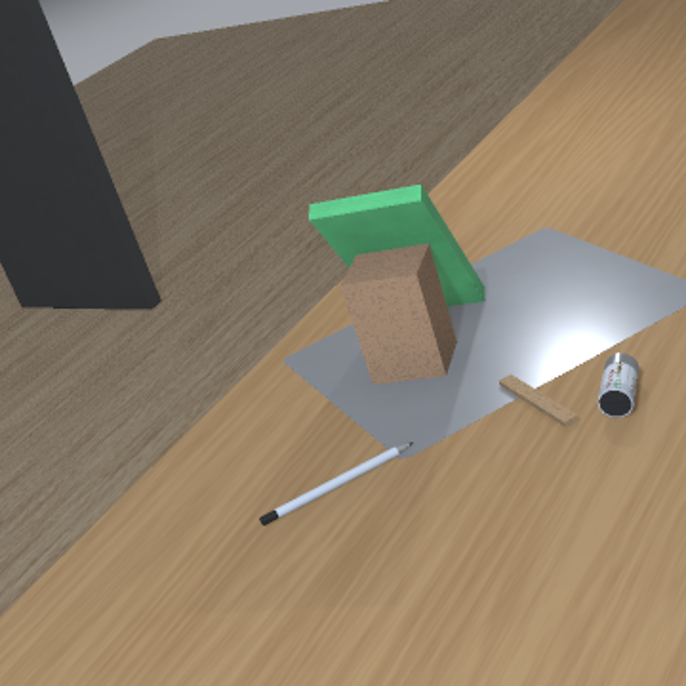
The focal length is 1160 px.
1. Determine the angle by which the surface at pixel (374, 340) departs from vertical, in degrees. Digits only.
0
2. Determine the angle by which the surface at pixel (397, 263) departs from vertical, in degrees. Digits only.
90
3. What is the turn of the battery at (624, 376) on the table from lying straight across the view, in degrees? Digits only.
72
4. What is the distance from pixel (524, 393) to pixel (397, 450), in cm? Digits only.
11.3
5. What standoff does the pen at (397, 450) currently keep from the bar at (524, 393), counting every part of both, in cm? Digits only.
9.3
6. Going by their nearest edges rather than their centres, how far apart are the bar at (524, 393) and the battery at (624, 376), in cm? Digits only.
1.8
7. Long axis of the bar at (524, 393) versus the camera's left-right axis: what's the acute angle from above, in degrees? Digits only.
64
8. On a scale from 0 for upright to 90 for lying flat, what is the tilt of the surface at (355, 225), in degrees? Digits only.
35
